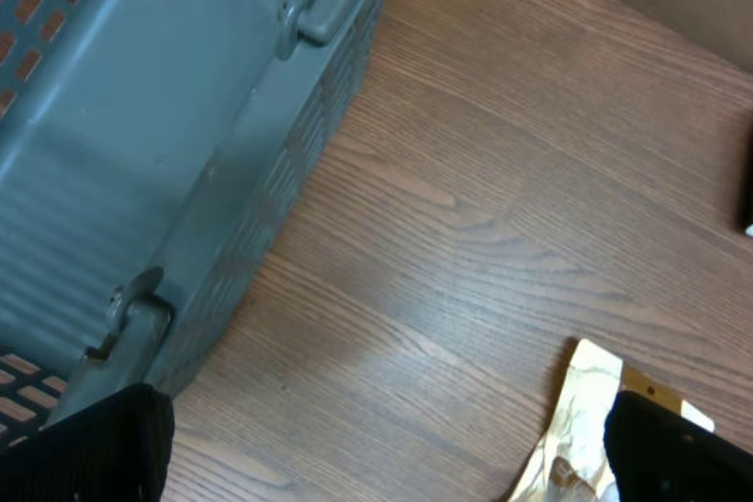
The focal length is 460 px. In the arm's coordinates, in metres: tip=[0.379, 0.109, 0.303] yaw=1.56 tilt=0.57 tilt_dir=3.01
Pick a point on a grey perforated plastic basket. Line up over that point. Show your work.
Grey perforated plastic basket: pixel (137, 112)
Spot straight below the gripper: (356, 325)
Gap right in the image ≈ -0.196 m
Gap up in the image ≈ 0.186 m
Image right, in the arm's axes = (cos(yaw), sin(yaw)) = (cos(1.56), sin(1.56)) = (0.011, 1.000)
Image up, in the arm's axes = (-sin(yaw), cos(yaw)) = (-1.000, 0.011)
Move = gap right × image right + gap up × image up = -0.196 × (0.011, 1.000) + 0.186 × (-1.000, 0.011) = (-0.188, -0.194) m
New position = tip + move = (0.379, 0.109) + (-0.188, -0.194) = (0.191, -0.085) m
Distance to move = √((-0.188)² + (-0.194)²) = 0.270 m
Lined up already (within 0.02 m)? 0.270 ≥ 0.02, so no
